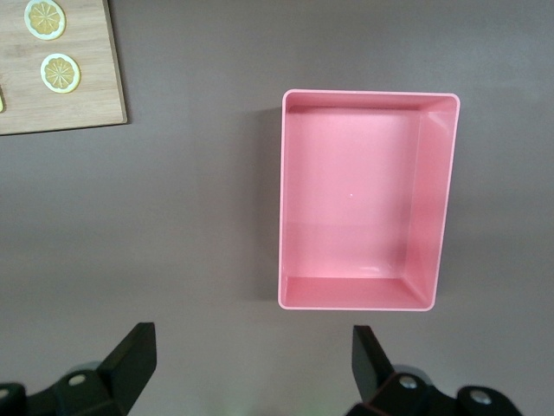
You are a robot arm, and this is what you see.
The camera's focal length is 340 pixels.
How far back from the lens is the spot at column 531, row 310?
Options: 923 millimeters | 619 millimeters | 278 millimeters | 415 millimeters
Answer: 619 millimeters
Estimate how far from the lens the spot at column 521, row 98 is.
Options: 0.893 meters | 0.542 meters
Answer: 0.542 meters
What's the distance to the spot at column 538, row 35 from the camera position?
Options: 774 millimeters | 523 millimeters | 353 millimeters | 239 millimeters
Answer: 523 millimeters
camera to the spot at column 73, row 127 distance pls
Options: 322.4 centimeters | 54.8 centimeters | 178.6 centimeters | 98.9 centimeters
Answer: 54.8 centimeters
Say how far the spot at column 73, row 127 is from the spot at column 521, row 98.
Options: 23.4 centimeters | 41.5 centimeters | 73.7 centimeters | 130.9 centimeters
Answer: 73.7 centimeters
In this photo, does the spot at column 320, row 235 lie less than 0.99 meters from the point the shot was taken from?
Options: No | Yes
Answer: Yes
